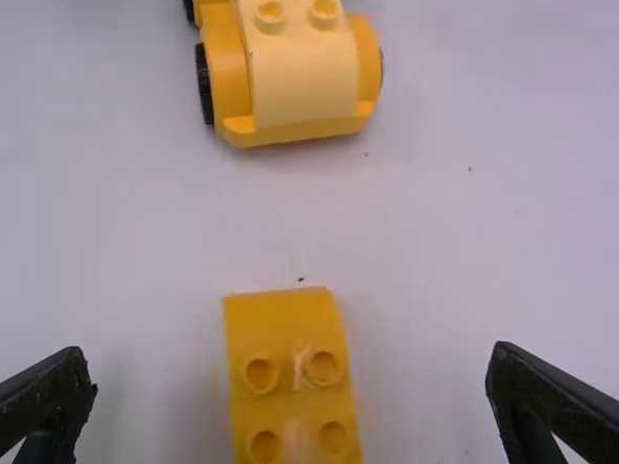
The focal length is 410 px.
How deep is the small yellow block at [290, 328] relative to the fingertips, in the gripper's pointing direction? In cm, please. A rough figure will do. 1
